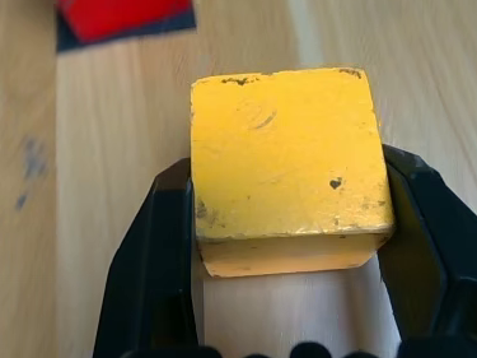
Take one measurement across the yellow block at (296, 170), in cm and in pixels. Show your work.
Real size ≈ 4.1 cm
Edge pixels: (191, 179), (385, 164)
Apparent size = √((385 - 191)² + (179 - 164)²) = 195 px
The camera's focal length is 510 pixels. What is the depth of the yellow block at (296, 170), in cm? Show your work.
Distance from the camera = focal length · real size / apparent size = 510 · 4.1 / 195 = 10.7 cm
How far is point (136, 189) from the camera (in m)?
0.156
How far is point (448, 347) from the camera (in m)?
0.061
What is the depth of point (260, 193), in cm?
10.5
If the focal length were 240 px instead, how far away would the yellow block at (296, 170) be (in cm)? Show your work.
Distance from the camera = focal length · real size / apparent size = 240 · 4.1 / 195 = 5.0 cm
